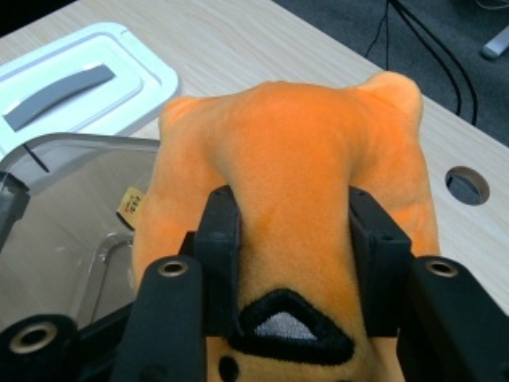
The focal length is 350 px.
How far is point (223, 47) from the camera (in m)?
0.46
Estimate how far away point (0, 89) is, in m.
0.41
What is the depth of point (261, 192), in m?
0.08
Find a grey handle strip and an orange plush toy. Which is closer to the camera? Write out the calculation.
Grey handle strip: pixel (65, 87), depth ≈ 39.5 cm
Orange plush toy: pixel (287, 141), depth ≈ 8.7 cm
Depths: 8.7 < 39.5
Closer to the camera: orange plush toy
